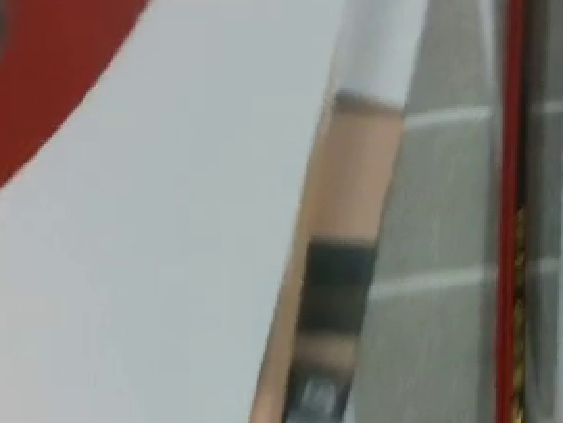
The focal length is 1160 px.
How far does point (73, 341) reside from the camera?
0.255m

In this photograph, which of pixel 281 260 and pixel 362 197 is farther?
pixel 362 197

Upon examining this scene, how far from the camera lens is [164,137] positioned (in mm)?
266

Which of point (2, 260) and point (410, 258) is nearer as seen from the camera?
point (2, 260)

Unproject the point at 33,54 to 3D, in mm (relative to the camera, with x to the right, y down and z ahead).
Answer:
(-55, -35, 268)

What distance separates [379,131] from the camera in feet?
0.939

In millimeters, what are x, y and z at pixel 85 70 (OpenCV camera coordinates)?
(-44, -31, 268)

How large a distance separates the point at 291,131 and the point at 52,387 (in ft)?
0.256

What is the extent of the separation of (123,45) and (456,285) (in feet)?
0.317

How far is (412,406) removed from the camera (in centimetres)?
27.6

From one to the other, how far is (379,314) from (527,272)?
39 mm

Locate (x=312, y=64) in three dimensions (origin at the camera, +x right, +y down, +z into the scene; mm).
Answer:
(7, -34, 271)

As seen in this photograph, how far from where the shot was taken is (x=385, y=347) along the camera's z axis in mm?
278

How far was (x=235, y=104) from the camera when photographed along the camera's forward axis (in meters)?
0.268

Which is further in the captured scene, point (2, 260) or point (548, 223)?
point (548, 223)

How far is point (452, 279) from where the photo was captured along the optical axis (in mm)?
283

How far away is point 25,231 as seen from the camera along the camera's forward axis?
0.852 feet

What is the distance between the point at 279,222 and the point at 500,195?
60 millimetres

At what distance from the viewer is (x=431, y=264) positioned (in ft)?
0.928

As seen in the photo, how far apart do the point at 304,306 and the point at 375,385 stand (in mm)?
26

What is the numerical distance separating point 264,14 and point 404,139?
0.046 m
